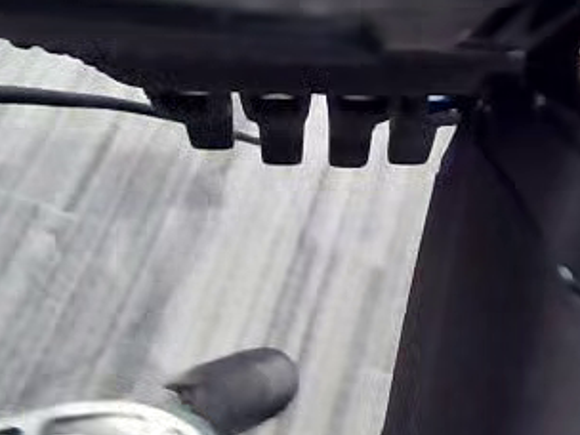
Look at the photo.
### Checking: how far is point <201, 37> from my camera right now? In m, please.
0.065

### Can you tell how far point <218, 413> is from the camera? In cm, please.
52.8

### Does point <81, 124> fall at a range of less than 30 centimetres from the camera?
no

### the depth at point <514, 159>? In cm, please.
5.9

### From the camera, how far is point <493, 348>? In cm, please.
5.9

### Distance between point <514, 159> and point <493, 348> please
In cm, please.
2.0

